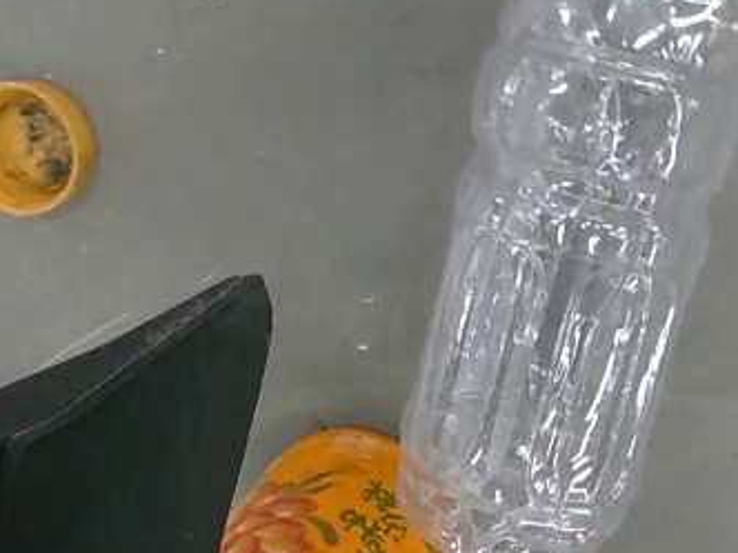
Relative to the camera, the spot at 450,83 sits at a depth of 24.2cm.
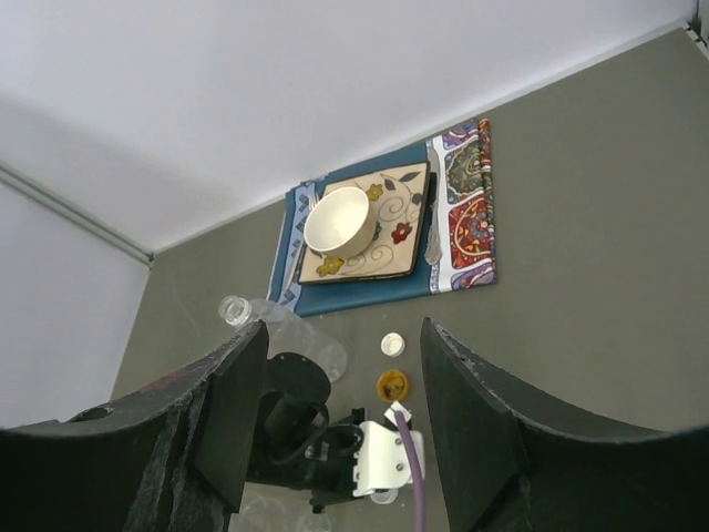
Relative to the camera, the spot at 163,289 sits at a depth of 97.4cm.
